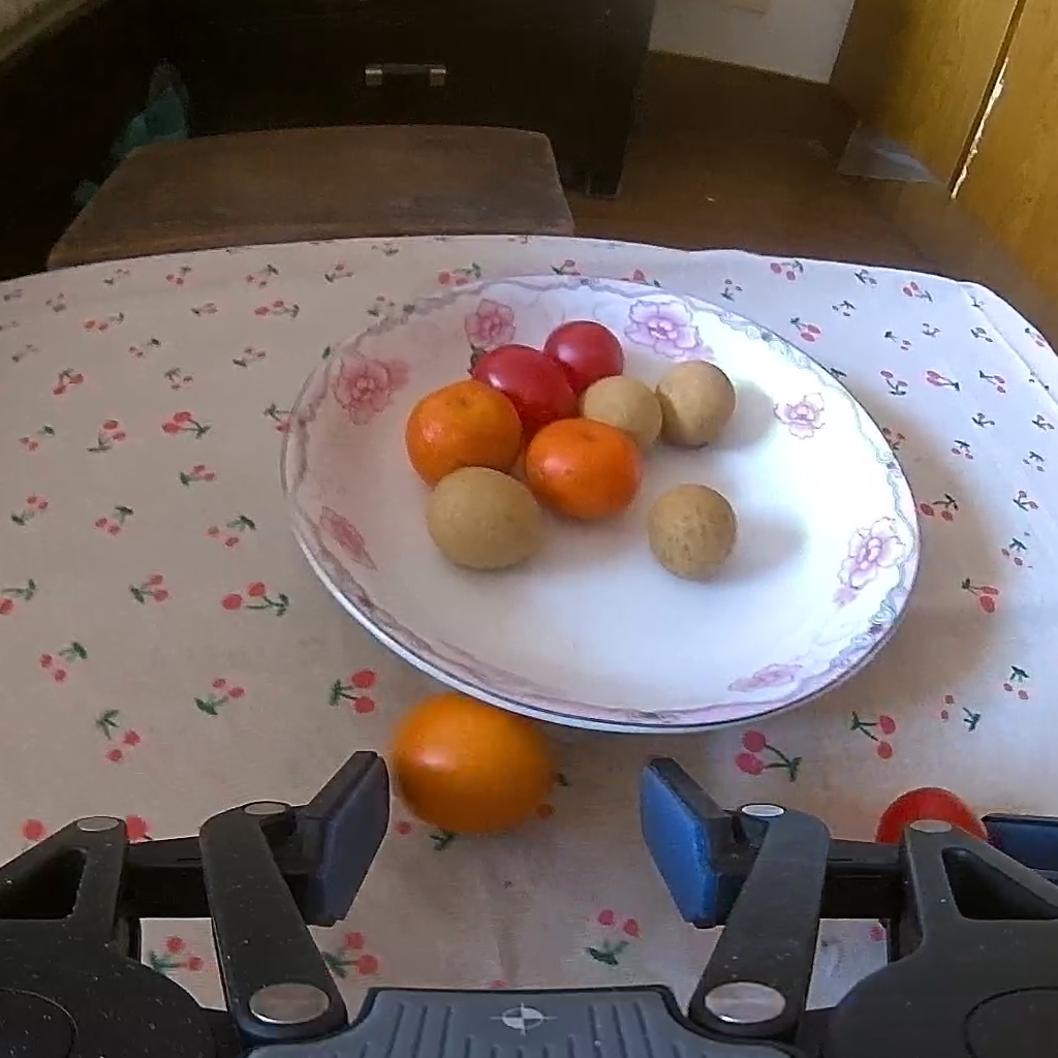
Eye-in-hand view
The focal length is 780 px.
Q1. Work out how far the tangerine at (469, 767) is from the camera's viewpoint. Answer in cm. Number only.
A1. 14.8

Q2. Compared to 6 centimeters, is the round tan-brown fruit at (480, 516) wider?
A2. No

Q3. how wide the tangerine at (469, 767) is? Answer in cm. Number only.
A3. 3.3

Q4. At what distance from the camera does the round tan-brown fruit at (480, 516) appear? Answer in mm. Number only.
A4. 204

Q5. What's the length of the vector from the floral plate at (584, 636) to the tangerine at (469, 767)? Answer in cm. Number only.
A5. 6.9

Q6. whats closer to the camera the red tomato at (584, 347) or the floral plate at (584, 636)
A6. floral plate

